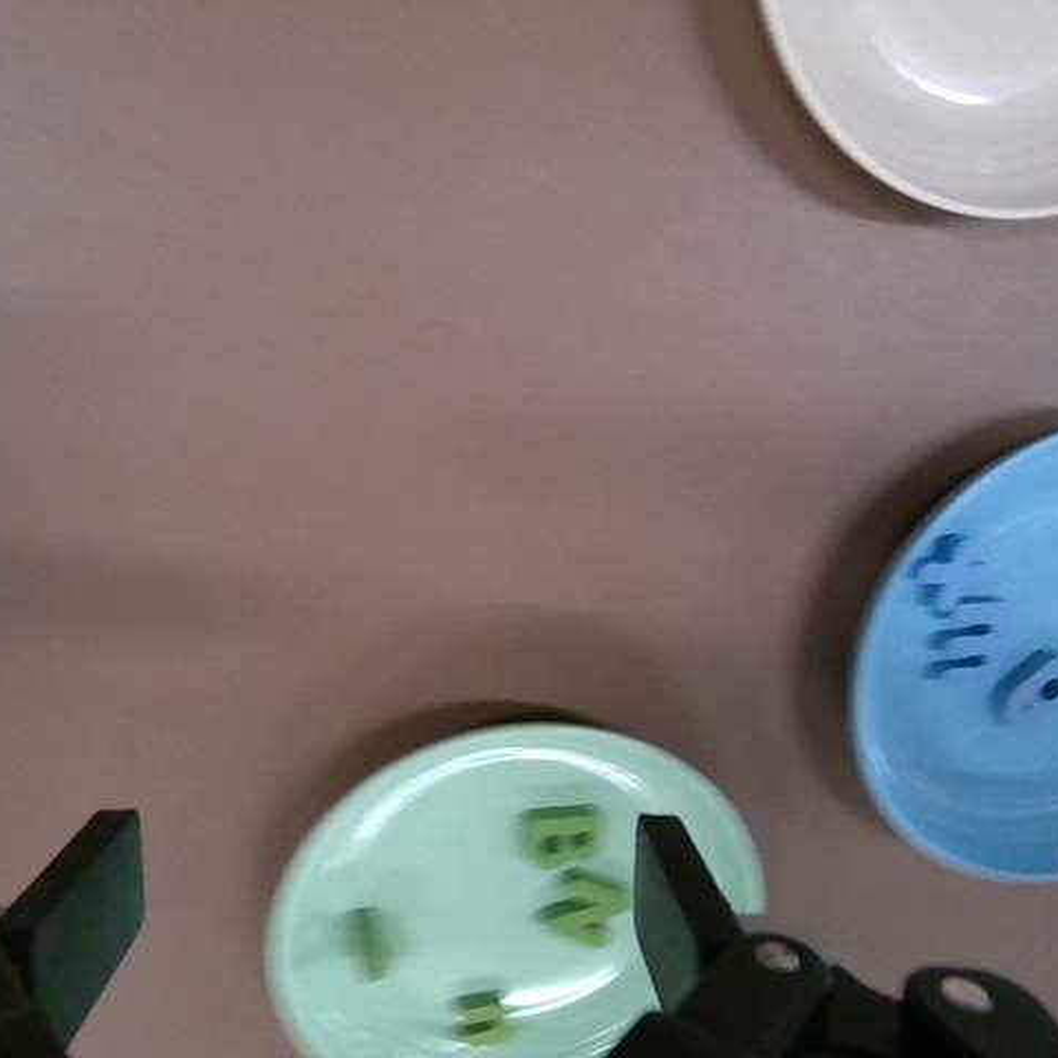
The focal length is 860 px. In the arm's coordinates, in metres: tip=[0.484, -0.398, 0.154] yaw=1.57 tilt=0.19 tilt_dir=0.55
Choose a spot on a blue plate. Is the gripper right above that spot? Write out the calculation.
Blue plate: pixel (995, 695)
Spot straight below the gripper: (371, 596)
Error right in the picture: about 0.260 m
Error up in the picture: about -0.054 m
Picture right, in the arm's axes = (cos(yaw), sin(yaw)) = (cos(1.57), sin(1.57)) = (0.001, 1.000)
Picture up, in the arm's axes = (-sin(yaw), cos(yaw)) = (-1.000, 0.001)
Move = error right * picture right + error up * picture up = 0.260 * (0.001, 1.000) + (-0.054) * (-1.000, 0.001) = (0.054, 0.260) m
Goal = tip + move = (0.484, -0.398) + (0.054, 0.260) = (0.538, -0.138) m
Length of the move = sqrt(0.054^2 + 0.260^2) = 0.266 m
Lined up (within 0.02 m)? 0.266 >= 0.02, so no
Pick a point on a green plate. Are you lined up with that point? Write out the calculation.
Green plate: pixel (422, 847)
Spot straight below the gripper: (371, 596)
Error right in the picture: about 0.017 m
Error up in the picture: about -0.109 m
Picture right, in the arm's axes = (cos(yaw), sin(yaw)) = (cos(1.57), sin(1.57)) = (0.001, 1.000)
Picture up, in the arm's axes = (-sin(yaw), cos(yaw)) = (-1.000, 0.001)
Move = error right * picture right + error up * picture up = 0.017 * (0.001, 1.000) + (-0.109) * (-1.000, 0.001) = (0.109, 0.017) m
Goal = tip + move = (0.484, -0.398) + (0.109, 0.017) = (0.593, -0.381) m
Length of the move = sqrt(0.109^2 + 0.017^2) = 0.110 m
Lined up (within 0.02 m)? 0.110 >= 0.02, so no
